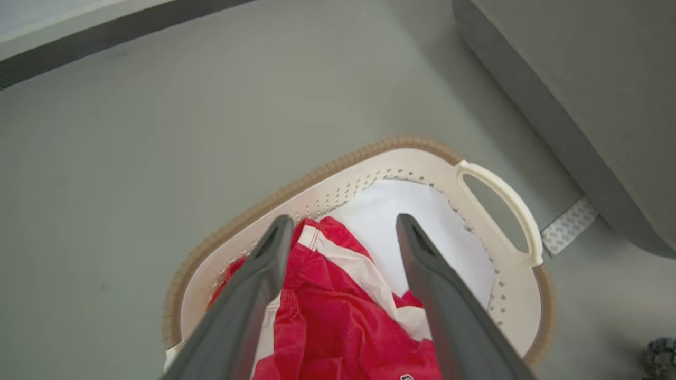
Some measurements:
> How far away does the spot at x=553, y=315 sit from the point where this was shot?
~205 mm.
> Need to know the nearer one: the spot at x=324, y=158 or the spot near x=338, y=317.
The spot near x=338, y=317.
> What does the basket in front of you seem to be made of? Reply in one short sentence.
It seems to be made of plastic.
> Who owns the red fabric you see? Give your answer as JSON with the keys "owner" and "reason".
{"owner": null, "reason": "The photo doesn't show who owns the red fabric."}
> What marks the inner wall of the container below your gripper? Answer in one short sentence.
Its inner wall is dotted with rows of small holes.
